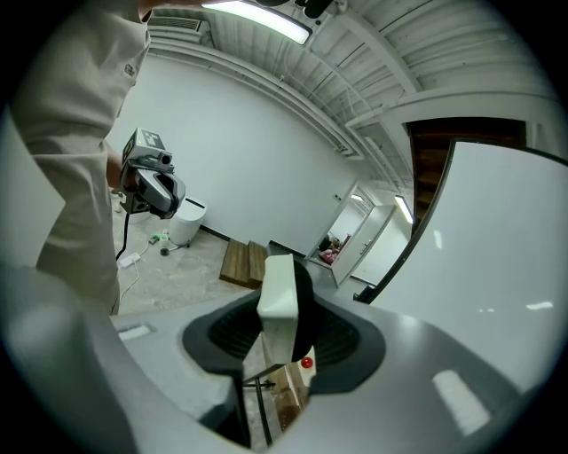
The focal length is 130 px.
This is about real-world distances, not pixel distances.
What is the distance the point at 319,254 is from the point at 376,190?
228.0 cm

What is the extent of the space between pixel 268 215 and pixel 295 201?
53.2 cm

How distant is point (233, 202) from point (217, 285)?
1.32 m

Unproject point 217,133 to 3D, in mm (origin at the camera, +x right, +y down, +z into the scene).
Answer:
(-1053, -1427, 1702)

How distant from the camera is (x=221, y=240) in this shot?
2228 millimetres

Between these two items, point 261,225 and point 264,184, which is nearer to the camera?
point 264,184

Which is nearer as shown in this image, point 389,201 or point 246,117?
point 246,117

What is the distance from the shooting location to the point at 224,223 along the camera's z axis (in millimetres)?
2213

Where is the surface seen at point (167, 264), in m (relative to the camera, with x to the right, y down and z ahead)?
(-1.286, 0.424, 1.143)

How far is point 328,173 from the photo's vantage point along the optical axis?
2.35m

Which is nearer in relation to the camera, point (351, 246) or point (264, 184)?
point (264, 184)

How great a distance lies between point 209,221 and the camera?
2140mm

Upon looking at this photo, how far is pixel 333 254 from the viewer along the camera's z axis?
145.46 inches

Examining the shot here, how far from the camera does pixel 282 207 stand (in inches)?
92.79

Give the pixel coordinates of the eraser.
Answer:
(277,292)

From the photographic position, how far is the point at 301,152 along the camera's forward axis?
2115mm

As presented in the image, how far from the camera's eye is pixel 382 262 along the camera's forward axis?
3.45m

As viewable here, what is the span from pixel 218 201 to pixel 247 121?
53.82 inches
